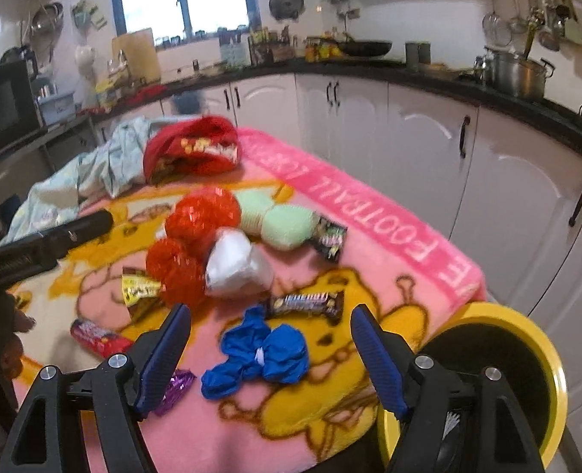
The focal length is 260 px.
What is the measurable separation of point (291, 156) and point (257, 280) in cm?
39.2

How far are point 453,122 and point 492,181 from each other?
20.9 centimetres

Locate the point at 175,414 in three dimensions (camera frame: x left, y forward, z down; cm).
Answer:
(9.2, 16.4, 14.6)

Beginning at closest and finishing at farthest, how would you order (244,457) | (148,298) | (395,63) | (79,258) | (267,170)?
(244,457), (148,298), (79,258), (267,170), (395,63)

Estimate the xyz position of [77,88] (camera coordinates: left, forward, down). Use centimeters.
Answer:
(134.7, 107.2, -97.8)

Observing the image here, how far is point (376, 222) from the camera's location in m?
0.353

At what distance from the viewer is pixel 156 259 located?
0.745 ft

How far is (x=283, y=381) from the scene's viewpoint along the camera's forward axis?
0.581 feet

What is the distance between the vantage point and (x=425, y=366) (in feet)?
0.240

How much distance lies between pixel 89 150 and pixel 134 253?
1.319 m

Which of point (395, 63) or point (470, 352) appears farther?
point (395, 63)

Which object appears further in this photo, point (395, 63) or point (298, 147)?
point (298, 147)

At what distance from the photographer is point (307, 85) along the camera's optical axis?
1357mm

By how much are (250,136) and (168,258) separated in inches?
23.33

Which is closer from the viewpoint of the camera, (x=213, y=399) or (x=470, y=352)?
(x=213, y=399)

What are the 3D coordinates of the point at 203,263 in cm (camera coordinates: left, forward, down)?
(8.4, 24.2, 2.6)

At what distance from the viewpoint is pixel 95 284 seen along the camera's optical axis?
0.286 m

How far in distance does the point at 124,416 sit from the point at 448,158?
2.931 feet

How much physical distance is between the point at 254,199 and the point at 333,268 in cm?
13.7

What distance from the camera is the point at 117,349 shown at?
18.2 centimetres

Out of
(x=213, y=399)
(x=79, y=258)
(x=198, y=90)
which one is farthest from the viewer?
(x=198, y=90)

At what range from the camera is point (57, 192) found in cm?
42.5

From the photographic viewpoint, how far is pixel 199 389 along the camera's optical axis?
0.184m
